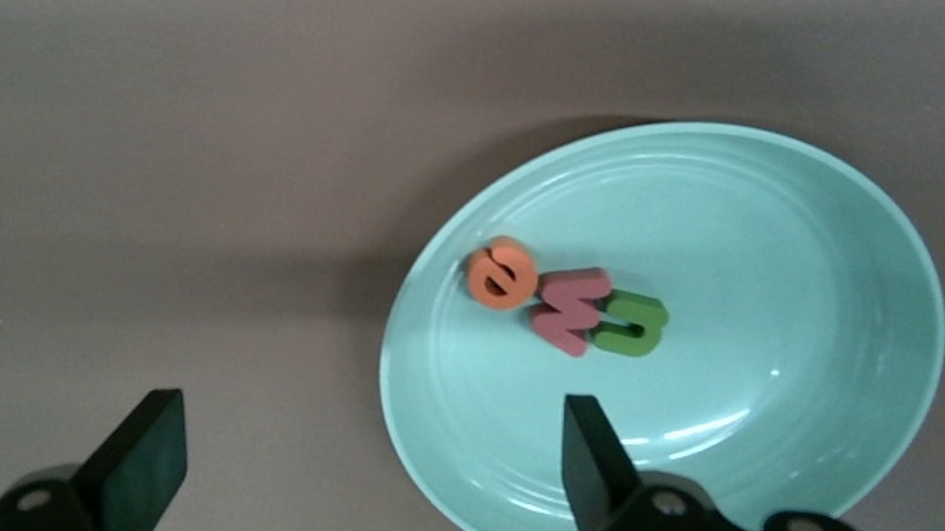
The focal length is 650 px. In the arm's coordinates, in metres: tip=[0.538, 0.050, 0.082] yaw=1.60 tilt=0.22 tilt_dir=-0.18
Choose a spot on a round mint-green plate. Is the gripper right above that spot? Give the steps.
Round mint-green plate: at (786, 388)
Where the gripper would land: (401, 255)
Gap right in the picture ≈ 0.153 m
Gap up in the picture ≈ -0.057 m
Picture right, in the arm's axes = (cos(yaw), sin(yaw)) = (cos(1.60), sin(1.60)) = (-0.029, 1.000)
Picture up, in the arm's axes = (-sin(yaw), cos(yaw)) = (-1.000, -0.029)
Move = gap right × picture right + gap up × picture up = 0.153 × (-0.029, 1.000) + (-0.057) × (-1.000, -0.029) = (0.053, 0.155) m
Target = tip + move = (0.538, 0.050) + (0.053, 0.155) = (0.591, 0.205) m
Length of the move = √(0.053² + 0.155²) = 0.164 m
Lined up (within 0.02 m)? 0.164 ≥ 0.02, so no
